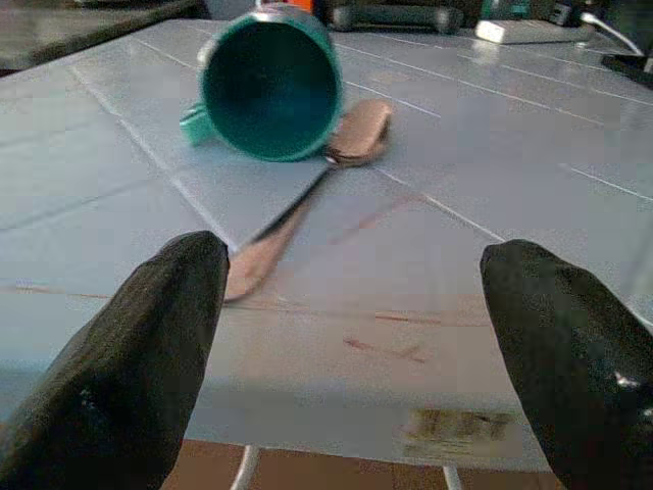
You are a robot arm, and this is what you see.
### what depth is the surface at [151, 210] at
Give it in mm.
about 219 mm

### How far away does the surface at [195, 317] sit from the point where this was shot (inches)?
about 3.1 in

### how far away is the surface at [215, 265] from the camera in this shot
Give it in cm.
about 9.2 cm

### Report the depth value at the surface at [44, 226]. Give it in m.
about 0.207 m

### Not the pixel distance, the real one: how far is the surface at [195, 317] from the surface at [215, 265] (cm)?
about 1.6 cm

